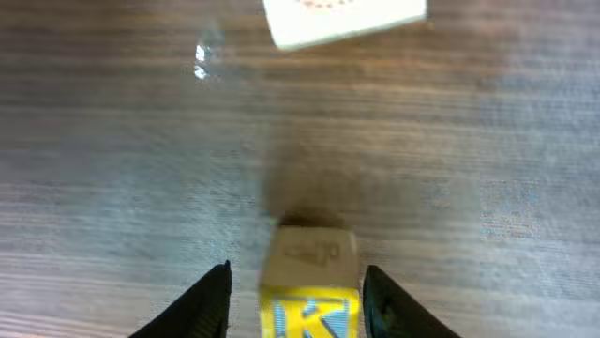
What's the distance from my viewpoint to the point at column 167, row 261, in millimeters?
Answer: Around 128 mm
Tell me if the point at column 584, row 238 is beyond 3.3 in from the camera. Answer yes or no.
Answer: Yes
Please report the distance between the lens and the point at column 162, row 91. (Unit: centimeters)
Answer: Around 10.0 cm
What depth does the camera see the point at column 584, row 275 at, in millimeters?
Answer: Around 111 mm
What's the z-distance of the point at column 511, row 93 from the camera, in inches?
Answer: Around 3.5 in
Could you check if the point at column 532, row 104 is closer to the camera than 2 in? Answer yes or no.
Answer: No
